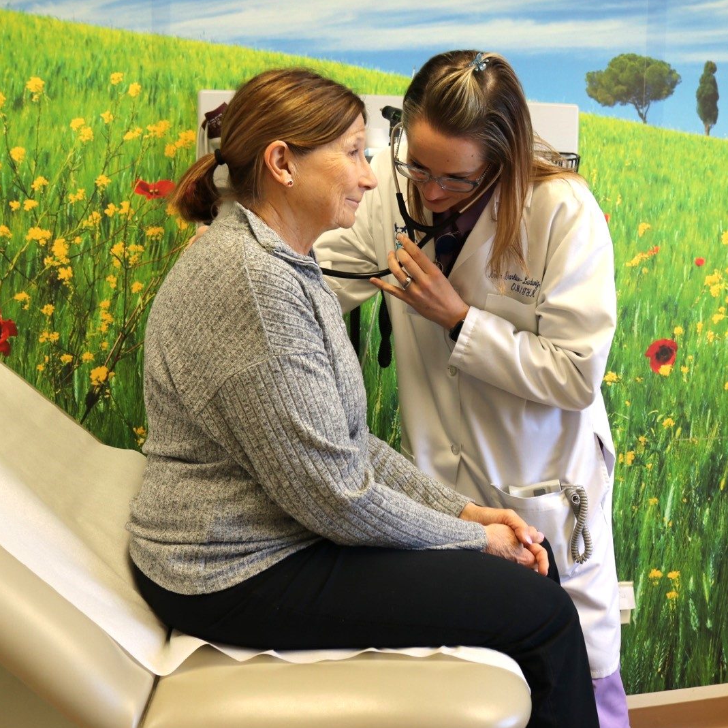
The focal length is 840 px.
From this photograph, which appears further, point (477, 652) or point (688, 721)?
point (688, 721)

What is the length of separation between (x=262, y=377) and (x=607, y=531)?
92 cm

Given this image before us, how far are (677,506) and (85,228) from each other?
5.60 feet

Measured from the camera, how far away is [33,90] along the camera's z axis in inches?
70.3

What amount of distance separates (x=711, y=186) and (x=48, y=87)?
1707 millimetres

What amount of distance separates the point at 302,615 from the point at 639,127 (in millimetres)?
1641

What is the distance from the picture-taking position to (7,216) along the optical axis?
181 centimetres

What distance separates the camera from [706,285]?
2296 millimetres

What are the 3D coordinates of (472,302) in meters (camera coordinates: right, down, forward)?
(0.21, -0.12, 1.64)

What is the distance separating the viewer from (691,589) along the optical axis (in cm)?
236

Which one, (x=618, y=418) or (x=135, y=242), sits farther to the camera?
(x=618, y=418)

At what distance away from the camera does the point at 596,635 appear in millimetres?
1693

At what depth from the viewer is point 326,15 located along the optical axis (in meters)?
1.94

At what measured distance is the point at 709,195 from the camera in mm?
2289

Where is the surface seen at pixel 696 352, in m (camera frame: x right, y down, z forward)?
(0.91, -0.03, 2.30)

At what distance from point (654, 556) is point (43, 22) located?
2021 mm

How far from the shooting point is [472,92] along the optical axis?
1.41 m

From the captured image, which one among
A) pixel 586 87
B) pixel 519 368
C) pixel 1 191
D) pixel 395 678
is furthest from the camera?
pixel 586 87

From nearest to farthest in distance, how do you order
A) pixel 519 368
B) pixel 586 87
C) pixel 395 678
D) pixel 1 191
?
pixel 395 678, pixel 519 368, pixel 1 191, pixel 586 87

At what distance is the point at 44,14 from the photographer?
1.78m

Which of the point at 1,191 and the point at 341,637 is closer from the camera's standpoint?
the point at 341,637

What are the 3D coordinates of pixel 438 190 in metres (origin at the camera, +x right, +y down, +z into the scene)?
(0.13, -0.31, 1.49)

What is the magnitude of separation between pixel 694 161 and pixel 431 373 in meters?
1.10
